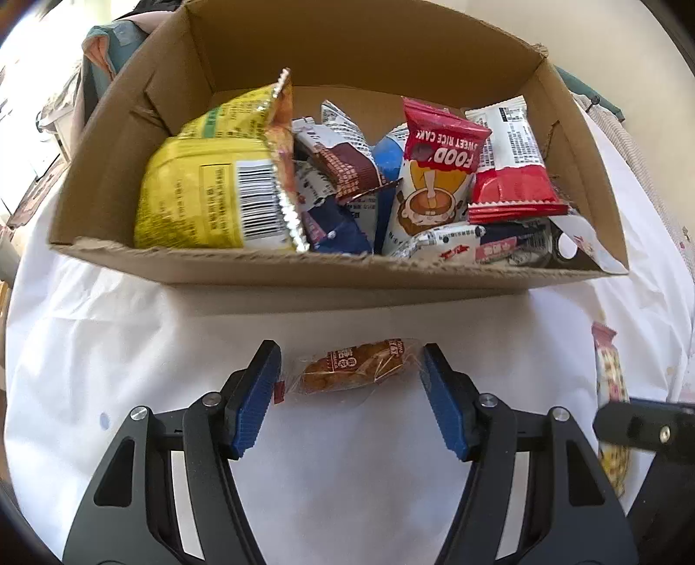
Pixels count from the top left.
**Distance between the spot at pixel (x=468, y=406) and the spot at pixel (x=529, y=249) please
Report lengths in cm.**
8.6 cm

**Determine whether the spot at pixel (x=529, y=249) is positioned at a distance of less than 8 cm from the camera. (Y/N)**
N

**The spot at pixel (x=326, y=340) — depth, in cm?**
13.4 cm

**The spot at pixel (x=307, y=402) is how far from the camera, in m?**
0.116 m

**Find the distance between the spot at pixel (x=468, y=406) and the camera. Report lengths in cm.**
7.0 cm

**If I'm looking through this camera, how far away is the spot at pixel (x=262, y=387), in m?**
0.086 m

